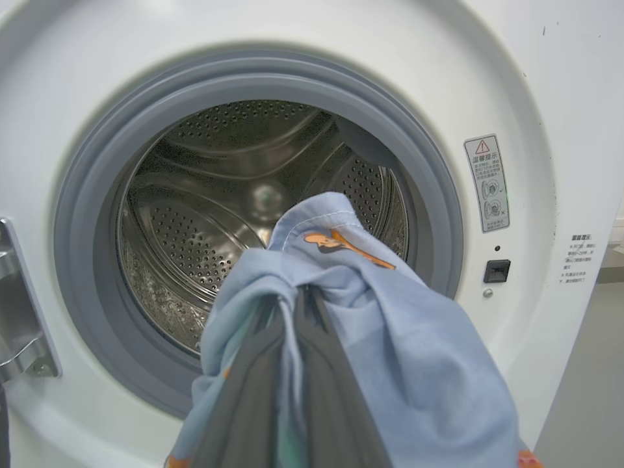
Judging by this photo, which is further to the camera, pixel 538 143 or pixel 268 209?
pixel 268 209

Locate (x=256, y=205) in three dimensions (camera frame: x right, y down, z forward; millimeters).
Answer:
(-97, -48, 552)

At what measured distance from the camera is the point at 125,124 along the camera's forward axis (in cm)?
20.2

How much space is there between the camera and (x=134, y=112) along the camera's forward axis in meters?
0.199

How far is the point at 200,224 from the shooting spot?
532mm

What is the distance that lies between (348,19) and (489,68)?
4.12 inches

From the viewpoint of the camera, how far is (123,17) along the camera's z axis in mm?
178

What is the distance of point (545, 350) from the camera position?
308 mm

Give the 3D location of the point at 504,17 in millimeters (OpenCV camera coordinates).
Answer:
(125, -140, 204)

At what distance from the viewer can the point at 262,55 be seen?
0.199 metres

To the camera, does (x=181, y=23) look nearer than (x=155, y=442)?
Yes

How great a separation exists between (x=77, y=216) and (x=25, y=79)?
0.090 meters

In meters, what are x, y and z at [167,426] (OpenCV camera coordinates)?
(-0.134, 0.179, 0.292)

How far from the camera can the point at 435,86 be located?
0.744 feet

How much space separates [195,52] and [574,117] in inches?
10.62

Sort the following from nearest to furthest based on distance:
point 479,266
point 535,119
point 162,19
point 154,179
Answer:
point 162,19 < point 535,119 < point 479,266 < point 154,179

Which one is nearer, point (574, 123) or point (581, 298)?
point (574, 123)

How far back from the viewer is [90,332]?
0.246 m

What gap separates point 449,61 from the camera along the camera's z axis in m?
0.220

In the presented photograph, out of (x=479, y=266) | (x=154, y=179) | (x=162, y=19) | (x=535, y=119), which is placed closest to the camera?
(x=162, y=19)

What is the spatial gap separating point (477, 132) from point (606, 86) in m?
0.096

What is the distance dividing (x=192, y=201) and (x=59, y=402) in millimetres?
324

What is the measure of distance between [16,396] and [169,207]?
1.054ft
